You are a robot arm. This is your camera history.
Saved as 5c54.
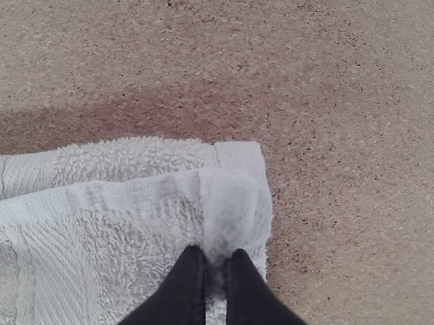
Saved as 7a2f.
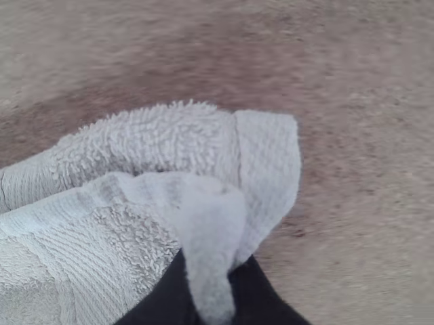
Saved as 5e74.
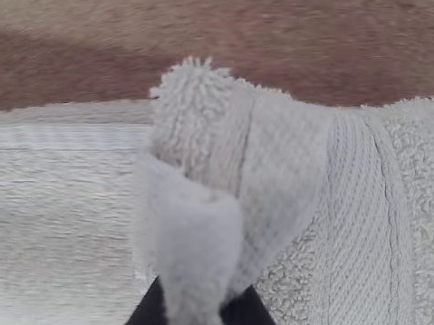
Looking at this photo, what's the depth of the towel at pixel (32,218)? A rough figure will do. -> 6 in.
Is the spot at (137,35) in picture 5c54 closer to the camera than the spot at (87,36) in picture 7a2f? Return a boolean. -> False
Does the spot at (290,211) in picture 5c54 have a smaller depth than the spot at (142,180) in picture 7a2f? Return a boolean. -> False
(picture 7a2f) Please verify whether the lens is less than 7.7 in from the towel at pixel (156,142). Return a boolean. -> True
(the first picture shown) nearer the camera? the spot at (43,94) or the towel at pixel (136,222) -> The towel at pixel (136,222).
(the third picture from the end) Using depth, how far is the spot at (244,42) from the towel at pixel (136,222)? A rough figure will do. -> 3 in.
